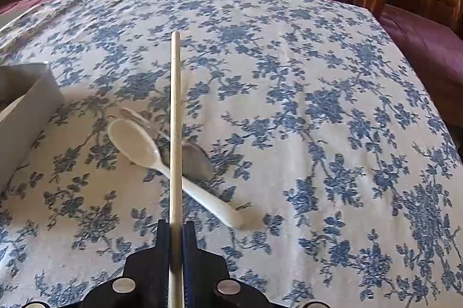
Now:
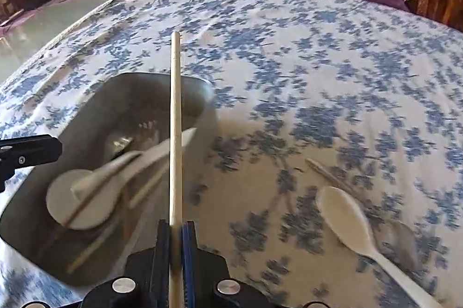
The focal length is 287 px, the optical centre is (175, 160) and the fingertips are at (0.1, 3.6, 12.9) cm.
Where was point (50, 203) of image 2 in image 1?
out of view
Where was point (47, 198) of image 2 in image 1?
out of view
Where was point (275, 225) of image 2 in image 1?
[84, 154]
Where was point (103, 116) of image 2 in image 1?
out of view
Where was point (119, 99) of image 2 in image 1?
[1, 91]
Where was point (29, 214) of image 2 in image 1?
out of view
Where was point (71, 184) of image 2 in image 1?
out of view
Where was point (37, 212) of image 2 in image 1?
out of view
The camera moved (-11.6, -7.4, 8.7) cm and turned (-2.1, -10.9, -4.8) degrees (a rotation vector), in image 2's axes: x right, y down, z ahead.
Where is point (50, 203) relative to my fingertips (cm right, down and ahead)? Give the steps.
Same point in image 1: out of view, so can't triangulate
Estimated depth ≈ 22.3 cm
Right of the camera ≈ -10.5 cm
Down from the camera ≈ 3.7 cm
Offset = (right, down, depth) − fingertips = (-10.5, 3.7, 22.3) − (0.1, 3.6, 12.9) = (-10.6, 0.1, 9.4) cm
Between the fingers? no
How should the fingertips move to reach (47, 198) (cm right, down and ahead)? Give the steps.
Same point in image 1: out of view, so can't triangulate
Estimated depth ≈ 22.6 cm
Right of the camera ≈ -10.9 cm
Down from the camera ≈ 3.3 cm
Offset = (right, down, depth) − fingertips = (-10.9, 3.3, 22.6) − (0.1, 3.6, 12.9) = (-11.0, -0.3, 9.7) cm
Between the fingers? no
